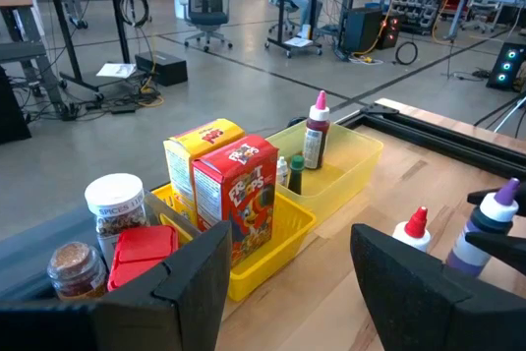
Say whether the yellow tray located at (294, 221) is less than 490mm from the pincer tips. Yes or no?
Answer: Yes
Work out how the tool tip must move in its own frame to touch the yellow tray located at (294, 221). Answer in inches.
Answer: The hand-frame displacement from the fingertips to the yellow tray located at (294, 221) is 0.9in to the right, 4.0in down and 8.2in forward.
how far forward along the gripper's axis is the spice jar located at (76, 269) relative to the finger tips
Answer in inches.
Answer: Estimated 4.6in.
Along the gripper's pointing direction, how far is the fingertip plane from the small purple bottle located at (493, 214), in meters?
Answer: Around 0.164m to go.
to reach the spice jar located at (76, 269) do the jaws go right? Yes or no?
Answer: No
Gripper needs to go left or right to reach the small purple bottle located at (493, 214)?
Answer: Pretty sure it's right.
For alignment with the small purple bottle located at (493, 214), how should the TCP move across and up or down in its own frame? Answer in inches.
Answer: The gripper should go 7.8in to the right and 2.9in down.
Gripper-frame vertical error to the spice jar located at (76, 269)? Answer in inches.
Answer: The up/down offset of the spice jar located at (76, 269) from the tool axis, in the gripper's own frame, is 3.9in down.
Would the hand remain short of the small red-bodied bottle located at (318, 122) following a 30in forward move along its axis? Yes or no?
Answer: No
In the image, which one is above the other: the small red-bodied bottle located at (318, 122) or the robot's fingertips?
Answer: In the image, the small red-bodied bottle located at (318, 122) is above the robot's fingertips.
